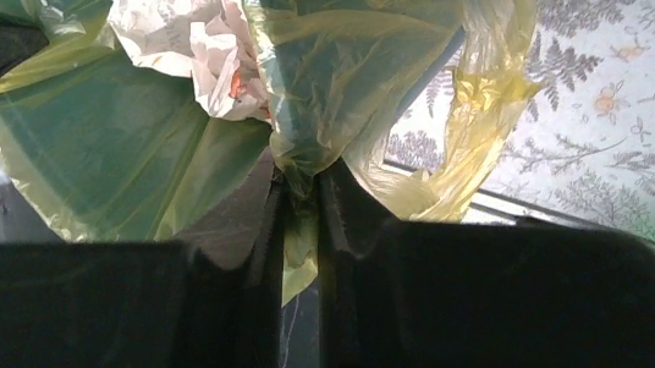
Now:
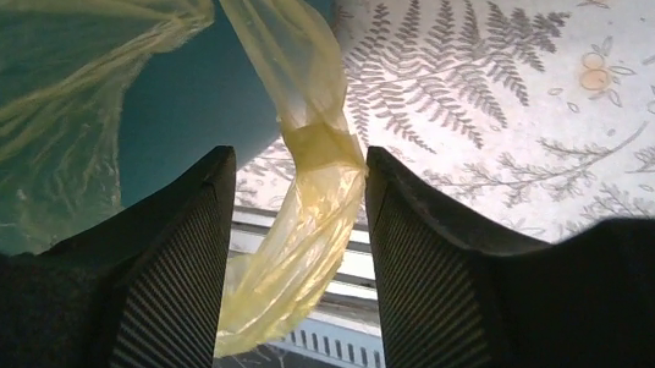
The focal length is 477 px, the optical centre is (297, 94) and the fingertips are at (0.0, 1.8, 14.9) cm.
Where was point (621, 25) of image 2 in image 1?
[632, 74]
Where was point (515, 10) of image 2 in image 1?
[568, 47]
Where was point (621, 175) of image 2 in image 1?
[600, 166]
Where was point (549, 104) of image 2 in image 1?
[570, 113]
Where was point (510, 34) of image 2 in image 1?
[560, 62]
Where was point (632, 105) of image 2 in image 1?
[622, 125]
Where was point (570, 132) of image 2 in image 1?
[577, 133]
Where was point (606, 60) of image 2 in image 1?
[616, 94]
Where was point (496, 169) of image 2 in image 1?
[521, 147]
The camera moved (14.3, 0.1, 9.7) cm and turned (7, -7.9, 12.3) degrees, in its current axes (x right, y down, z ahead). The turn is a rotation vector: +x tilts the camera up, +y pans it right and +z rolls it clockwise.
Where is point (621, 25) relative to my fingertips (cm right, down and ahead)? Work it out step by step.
Same point in image 1: (632, 74)
Lens distortion: small
With the camera's turn undone = (632, 74) rotated by (-7, 7.9, -12.3) degrees = (731, 47)
Disparity in x = 731 - 621 = 110 px
Pixels from centre = 731 - 297 = 434 px
Depth = (focal length * move right - pixels from centre * move ahead) / disparity = (477 * 14.3 - 434 * 9.7) / 110 = (6821.1 - 4209.8) / 110 = 2611.3 / 110 = 23.7 cm
Right of the camera ~ 16.4 cm
Down from the camera ~ -3.5 cm
From the fingertips = (right, down, depth) - fingertips = (16.4, -3.5, 23.7) - (0.0, 1.8, 14.9) = (16.4, -5.3, 8.8) cm
Between the fingers? no
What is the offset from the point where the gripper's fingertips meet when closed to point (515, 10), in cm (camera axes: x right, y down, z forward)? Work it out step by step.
Same point in image 1: (568, 47)
Lens distortion: small
With the camera's turn undone = (568, 47) rotated by (-7, 7.9, -12.3) degrees = (646, 35)
Disparity in x = 646 - 515 = 131 px
Pixels from centre = 646 - 297 = 349 px
Depth = (focal length * move right - pixels from centre * move ahead) / disparity = (477 * 14.3 - 349 * 9.7) / 131 = (6821.1 - 3385.3) / 131 = 3435.8 / 131 = 26.2 cm
Right of the camera ~ 12.1 cm
Down from the camera ~ -4.7 cm
From the fingertips = (right, down, depth) - fingertips = (12.1, -4.7, 26.2) - (0.0, 1.8, 14.9) = (12.1, -6.5, 11.3) cm
Between the fingers? no
